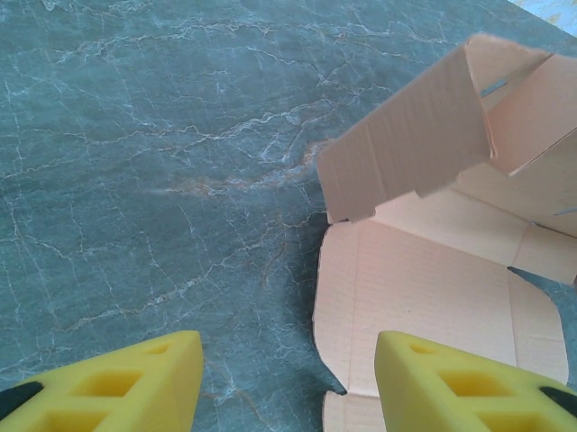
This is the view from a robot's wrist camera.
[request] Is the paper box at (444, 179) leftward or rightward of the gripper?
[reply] Right
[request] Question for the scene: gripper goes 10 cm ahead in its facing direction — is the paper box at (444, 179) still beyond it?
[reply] No
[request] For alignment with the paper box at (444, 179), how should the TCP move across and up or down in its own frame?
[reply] Right 5.7 cm / up 2.8 cm
